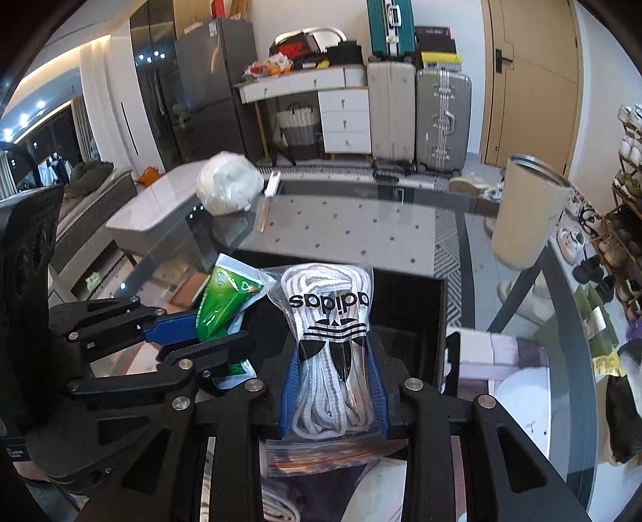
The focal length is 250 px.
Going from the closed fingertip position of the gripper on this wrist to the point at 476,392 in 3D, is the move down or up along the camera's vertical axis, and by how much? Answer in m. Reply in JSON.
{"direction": "down", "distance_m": 0.057}

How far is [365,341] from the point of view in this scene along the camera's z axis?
4.32 inches

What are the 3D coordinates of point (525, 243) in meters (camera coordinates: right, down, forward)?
(0.217, -0.039, 0.214)

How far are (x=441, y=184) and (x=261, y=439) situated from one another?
5.182 ft

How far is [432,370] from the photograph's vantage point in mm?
122

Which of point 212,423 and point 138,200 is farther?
point 138,200

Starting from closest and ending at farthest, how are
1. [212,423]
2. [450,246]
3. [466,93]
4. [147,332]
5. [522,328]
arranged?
[212,423]
[147,332]
[522,328]
[450,246]
[466,93]

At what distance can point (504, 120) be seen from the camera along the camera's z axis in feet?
4.200

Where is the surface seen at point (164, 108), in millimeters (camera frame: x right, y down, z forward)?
(-1715, -1725, 1600)

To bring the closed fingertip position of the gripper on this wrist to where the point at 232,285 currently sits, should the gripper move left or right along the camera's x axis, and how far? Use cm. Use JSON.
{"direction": "left", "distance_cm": 5.9}

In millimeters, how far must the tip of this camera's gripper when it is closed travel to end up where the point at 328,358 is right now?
24

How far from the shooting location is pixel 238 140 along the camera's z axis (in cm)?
167.0

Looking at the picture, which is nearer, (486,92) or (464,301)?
(464,301)

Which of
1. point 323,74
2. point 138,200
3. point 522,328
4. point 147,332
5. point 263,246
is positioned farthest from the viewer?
point 323,74

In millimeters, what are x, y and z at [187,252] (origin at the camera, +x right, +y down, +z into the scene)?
(-234, -41, 345)

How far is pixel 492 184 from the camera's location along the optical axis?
132.6cm

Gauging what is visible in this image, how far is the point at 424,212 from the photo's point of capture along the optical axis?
356mm

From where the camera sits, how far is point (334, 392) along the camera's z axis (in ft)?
0.327

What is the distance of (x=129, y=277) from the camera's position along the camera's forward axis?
32.0 cm

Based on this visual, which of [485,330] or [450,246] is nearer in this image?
[485,330]

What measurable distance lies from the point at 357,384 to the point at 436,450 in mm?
55

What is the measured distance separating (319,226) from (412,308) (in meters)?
0.211

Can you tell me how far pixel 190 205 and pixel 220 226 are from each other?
0.515 m

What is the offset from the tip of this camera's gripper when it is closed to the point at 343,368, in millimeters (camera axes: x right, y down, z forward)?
(4, 3, -25)

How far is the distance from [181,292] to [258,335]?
0.509ft

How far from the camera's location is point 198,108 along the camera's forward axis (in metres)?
1.486

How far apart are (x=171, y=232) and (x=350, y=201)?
1.134 ft
